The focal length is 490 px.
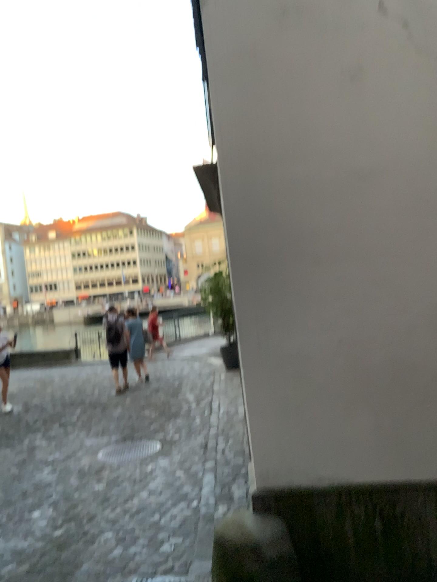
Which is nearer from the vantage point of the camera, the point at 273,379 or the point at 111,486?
the point at 273,379

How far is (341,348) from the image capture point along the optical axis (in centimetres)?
237

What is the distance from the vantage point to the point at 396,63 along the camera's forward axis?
2.30 metres

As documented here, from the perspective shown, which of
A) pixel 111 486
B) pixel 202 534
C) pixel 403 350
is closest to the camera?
pixel 403 350

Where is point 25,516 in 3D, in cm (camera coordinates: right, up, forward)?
(-150, -180, 380)

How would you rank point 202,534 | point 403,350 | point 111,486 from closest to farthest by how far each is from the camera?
point 403,350 → point 202,534 → point 111,486

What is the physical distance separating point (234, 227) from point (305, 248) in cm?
36

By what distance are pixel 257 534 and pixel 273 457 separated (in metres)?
0.36

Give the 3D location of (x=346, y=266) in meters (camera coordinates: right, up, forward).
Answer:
(0.62, 0.09, 2.36)

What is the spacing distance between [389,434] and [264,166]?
1.43m

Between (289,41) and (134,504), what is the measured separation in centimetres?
353

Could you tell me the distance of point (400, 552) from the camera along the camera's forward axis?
2.31 metres

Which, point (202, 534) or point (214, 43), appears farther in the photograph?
point (202, 534)

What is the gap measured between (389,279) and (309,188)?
22.8 inches

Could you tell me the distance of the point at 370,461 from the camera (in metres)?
2.35

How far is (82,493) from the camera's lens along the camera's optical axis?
13.8 ft

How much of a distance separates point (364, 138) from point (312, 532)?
191cm

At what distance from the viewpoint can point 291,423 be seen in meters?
2.40

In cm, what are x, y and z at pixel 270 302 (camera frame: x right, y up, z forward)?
(26, -9, 241)

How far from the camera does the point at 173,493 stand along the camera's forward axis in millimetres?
4180

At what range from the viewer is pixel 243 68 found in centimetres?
240

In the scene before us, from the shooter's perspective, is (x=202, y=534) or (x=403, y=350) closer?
(x=403, y=350)

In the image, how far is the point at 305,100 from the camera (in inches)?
92.9
